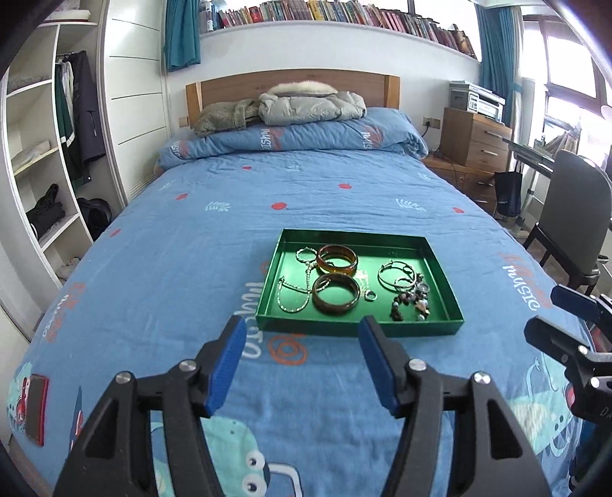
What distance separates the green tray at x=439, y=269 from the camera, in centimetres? Approximately 36.9 centimetres.
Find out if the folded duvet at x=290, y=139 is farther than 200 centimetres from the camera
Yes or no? No.
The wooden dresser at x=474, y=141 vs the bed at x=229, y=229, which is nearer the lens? The bed.
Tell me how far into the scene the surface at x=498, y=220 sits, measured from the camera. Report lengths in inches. Approximately 61.3 inches.
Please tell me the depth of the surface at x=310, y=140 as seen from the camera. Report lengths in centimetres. Approximately 112.3 centimetres.
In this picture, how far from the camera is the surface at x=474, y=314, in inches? Approximately 12.5 inches.
